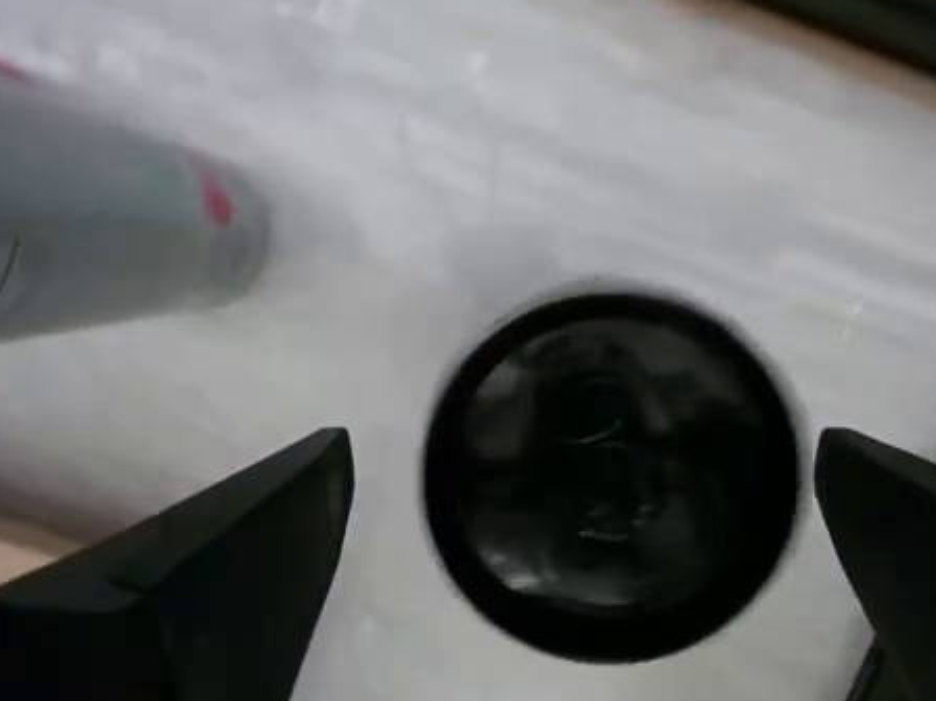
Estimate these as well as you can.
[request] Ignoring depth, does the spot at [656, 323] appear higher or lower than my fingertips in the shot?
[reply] Higher.
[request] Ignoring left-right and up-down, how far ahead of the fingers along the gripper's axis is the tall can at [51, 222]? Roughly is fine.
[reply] 3 centimeters.
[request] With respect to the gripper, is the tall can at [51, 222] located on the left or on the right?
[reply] Left.
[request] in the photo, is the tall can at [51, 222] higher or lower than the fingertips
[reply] Higher.
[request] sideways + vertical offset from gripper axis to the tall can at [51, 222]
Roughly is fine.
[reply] 10 centimeters to the left, 3 centimeters up.
